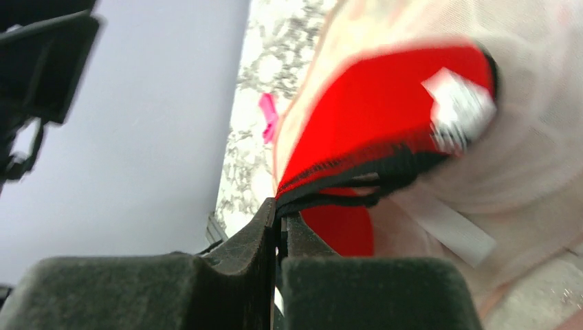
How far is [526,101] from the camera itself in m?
0.172

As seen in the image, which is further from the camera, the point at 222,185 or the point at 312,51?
the point at 222,185

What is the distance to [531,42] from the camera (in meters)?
0.174

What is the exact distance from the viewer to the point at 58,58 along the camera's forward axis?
0.689ft

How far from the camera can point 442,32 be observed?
228mm

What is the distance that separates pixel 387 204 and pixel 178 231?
65.6 cm

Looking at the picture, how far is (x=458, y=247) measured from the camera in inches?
7.74

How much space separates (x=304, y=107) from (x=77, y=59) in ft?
0.848

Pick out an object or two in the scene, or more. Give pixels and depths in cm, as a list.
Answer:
- red bra [375, 103]: 13.9 cm

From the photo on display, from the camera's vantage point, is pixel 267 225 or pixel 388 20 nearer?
pixel 267 225

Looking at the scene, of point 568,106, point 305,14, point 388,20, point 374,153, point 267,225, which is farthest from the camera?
point 305,14

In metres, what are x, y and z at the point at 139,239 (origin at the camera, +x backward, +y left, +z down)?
(-0.734, 0.381, 0.180)

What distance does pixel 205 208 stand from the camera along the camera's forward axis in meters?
0.794

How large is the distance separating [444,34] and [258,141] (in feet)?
1.235

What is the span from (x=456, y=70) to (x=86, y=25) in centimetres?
23.7

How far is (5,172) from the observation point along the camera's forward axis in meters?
0.285

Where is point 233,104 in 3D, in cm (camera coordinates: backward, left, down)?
(-73.1, 14.8, -15.3)

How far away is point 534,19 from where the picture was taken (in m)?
0.174
